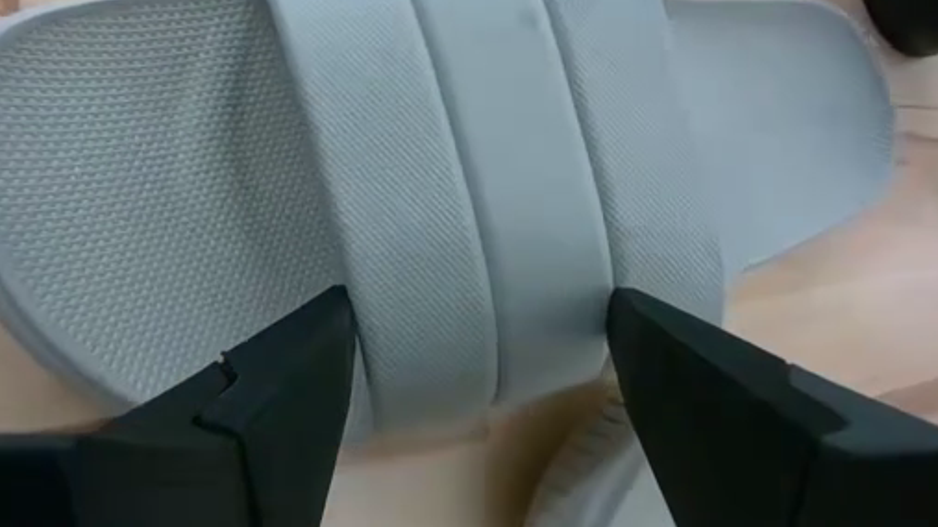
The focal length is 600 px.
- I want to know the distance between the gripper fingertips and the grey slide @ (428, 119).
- Roughly 1.4 inches
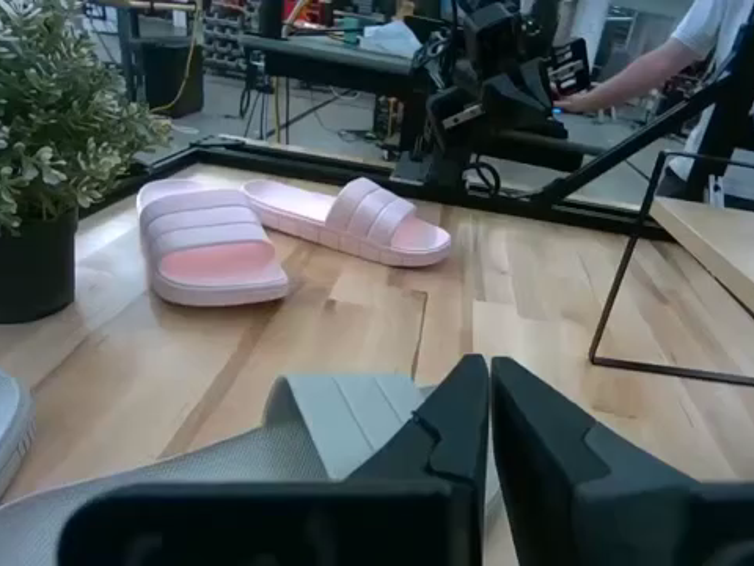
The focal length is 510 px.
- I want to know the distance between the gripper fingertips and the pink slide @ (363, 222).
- Roughly 17.2 inches
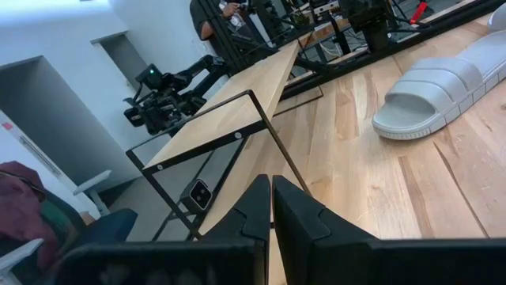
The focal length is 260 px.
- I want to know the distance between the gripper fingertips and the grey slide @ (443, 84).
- Roughly 13.1 inches
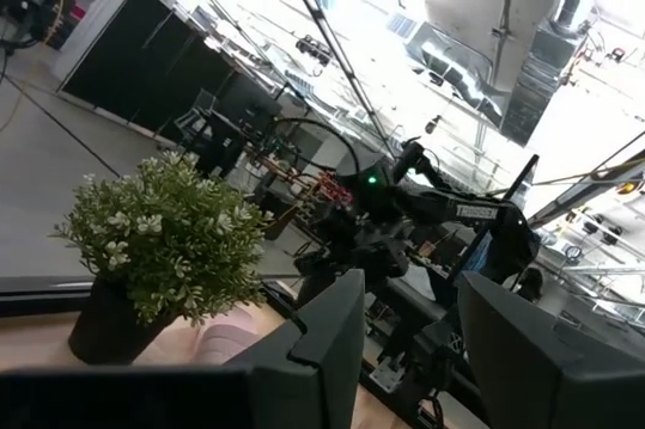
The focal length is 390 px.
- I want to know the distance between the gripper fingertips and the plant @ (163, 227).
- Roughly 12.2 inches
